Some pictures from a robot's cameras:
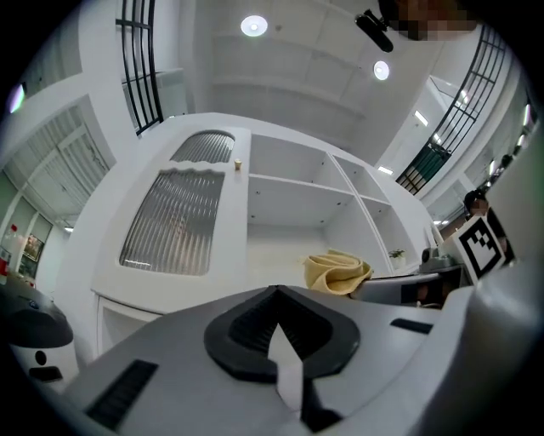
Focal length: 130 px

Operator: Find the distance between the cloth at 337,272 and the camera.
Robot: Depth: 5 in.
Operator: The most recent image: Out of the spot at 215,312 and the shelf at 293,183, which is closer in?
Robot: I'd say the spot at 215,312.
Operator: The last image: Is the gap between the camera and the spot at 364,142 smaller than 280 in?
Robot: Yes.
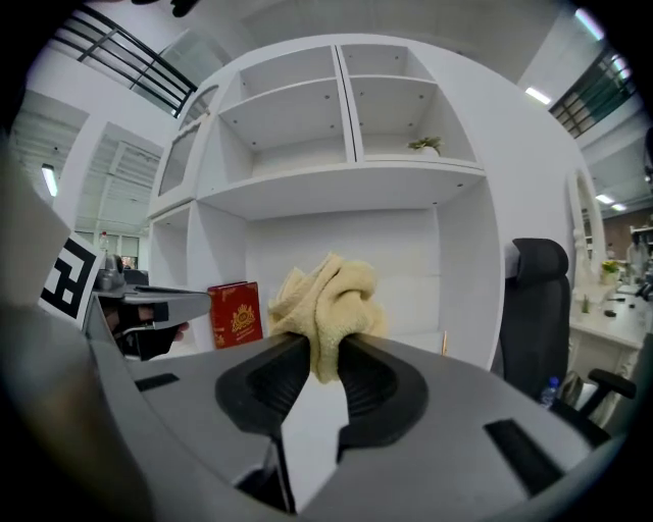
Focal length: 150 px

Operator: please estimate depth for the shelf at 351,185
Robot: About 13 in from the camera.
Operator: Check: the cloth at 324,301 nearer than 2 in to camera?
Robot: No.
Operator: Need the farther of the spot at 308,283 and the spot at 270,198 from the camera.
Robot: The spot at 270,198, I'd say.
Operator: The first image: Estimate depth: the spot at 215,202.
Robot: It's about 10 in away.
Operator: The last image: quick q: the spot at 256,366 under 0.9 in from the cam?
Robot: No.
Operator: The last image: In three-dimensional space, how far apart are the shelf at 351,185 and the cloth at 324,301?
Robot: Around 12 in, point to point.
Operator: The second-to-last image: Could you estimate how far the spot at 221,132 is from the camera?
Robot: I'd say 17 in.
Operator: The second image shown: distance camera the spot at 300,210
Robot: Depth: 19 in.
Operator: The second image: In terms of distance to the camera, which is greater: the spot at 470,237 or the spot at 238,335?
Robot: The spot at 238,335, I'd say.
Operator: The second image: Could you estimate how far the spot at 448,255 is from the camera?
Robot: It's about 16 in away.
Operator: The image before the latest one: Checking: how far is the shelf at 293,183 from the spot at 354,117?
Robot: About 178 in.
